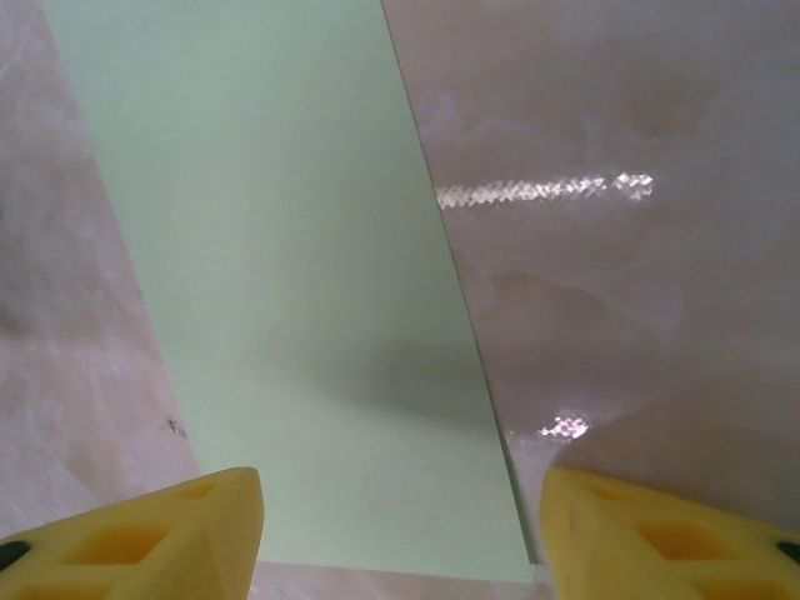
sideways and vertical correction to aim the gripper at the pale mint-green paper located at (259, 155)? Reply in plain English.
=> Approximately 0.031 m left and 0.055 m up.
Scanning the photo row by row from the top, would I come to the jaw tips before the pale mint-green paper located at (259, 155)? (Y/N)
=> N.
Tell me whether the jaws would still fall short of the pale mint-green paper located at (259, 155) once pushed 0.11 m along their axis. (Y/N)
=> N
